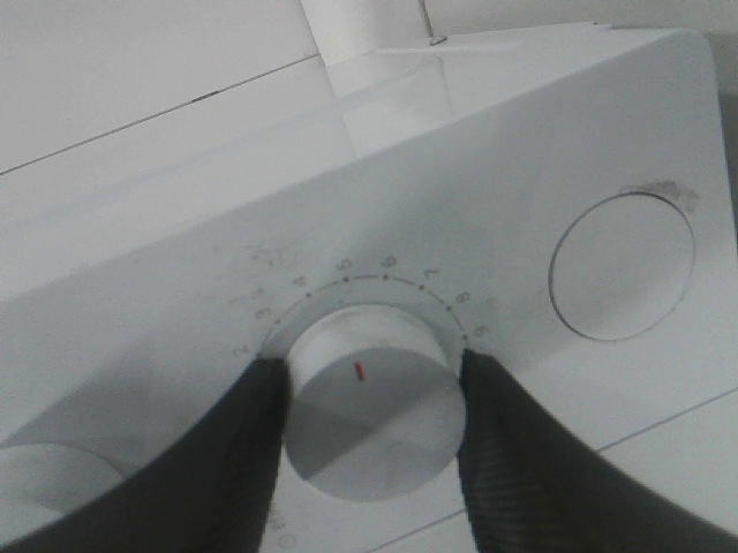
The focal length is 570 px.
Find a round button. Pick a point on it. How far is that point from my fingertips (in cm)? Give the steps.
Where the fingertips would meet: pixel (370, 403), depth: about 12.0 cm
Round button: pixel (624, 259), depth: about 13.0 cm
Ahead = object depth - fingertip depth = 13.0 - 12.0 = 1.0 cm
Right of the fingertips: about 5.7 cm
Down from the fingertips: about -3.0 cm
Total distance = sqrt(ahead^2 + right^2 + down^2) = sqrt(1.0^2 + 5.7^2 + (-3.0)^2) = 6.5 cm
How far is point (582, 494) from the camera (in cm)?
7.1
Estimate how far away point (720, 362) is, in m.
0.146
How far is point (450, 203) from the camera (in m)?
0.119
